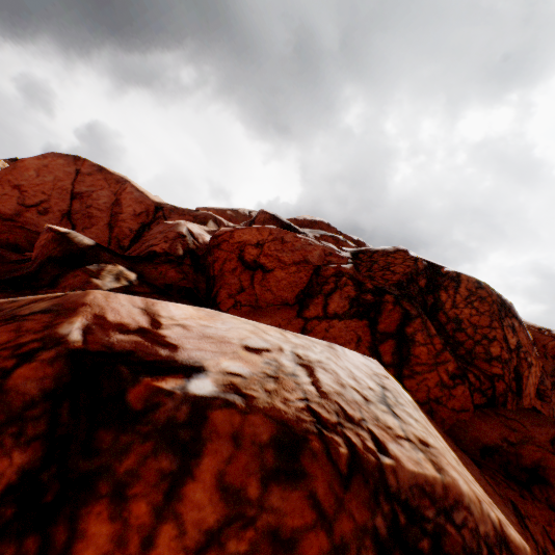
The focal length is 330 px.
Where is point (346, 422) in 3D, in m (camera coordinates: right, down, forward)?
(0.93, 1.95, 4.64)

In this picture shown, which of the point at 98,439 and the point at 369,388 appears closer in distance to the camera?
the point at 98,439

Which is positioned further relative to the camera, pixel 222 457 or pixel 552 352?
pixel 552 352

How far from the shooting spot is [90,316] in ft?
16.0

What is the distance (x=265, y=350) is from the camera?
19.5 ft

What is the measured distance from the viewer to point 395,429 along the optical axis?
535 centimetres

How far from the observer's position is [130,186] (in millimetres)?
25376

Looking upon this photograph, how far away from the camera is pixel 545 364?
22182 millimetres

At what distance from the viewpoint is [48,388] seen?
12.5ft

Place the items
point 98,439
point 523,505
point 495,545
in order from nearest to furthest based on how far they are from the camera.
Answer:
point 98,439 → point 495,545 → point 523,505

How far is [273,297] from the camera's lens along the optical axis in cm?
1467

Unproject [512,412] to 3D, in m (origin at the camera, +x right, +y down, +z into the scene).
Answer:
(9.37, 5.32, 13.69)

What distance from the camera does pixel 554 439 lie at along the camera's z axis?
12.4 m

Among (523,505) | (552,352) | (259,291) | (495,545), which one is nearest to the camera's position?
(495,545)

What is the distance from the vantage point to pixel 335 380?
574cm

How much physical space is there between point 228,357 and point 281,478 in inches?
78.1

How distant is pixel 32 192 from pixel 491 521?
31.1 m

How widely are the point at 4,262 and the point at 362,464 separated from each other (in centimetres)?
1868

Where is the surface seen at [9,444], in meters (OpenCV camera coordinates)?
(-2.74, 1.69, 3.50)

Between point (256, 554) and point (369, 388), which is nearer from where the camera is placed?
point (256, 554)

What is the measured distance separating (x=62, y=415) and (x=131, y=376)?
78 centimetres

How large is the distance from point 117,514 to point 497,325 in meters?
16.5

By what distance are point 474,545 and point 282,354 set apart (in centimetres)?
359
